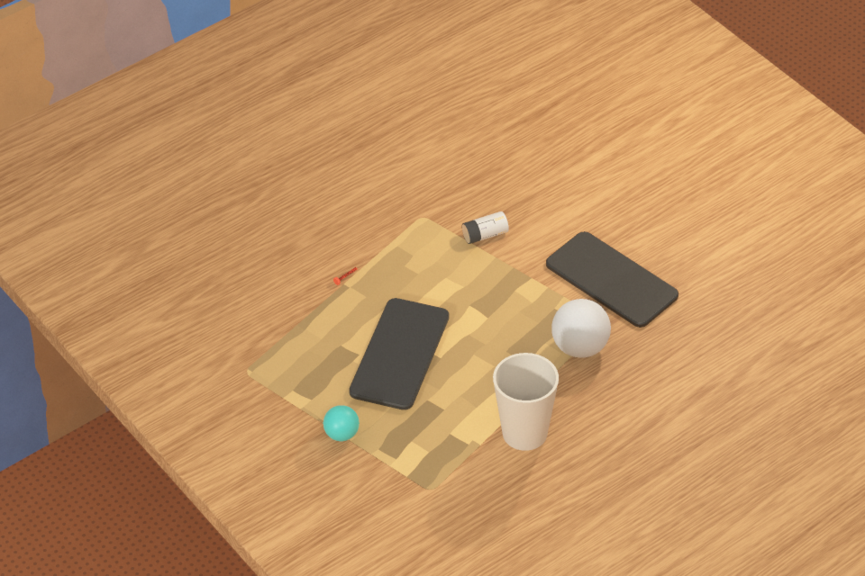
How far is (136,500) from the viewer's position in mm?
3423

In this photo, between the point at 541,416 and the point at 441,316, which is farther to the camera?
the point at 441,316

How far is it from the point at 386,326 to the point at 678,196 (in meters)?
0.408

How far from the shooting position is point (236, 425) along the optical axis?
8.954ft

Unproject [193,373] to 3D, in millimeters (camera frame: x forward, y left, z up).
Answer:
(2783, 271, -97)

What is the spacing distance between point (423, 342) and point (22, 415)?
84.7cm

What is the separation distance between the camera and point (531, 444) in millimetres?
2688

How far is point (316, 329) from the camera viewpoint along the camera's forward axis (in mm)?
2823

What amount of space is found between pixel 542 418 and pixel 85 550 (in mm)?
952

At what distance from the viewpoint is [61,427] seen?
349.0 centimetres

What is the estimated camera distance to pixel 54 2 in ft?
9.808

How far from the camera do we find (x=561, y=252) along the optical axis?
288.9 centimetres

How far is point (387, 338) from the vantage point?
2.801m

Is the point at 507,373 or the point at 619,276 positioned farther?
the point at 619,276

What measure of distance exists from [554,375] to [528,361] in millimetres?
37

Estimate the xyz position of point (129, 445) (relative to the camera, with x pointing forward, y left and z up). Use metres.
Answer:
(3.491, 0.431, -0.225)

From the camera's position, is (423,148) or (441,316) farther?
(423,148)
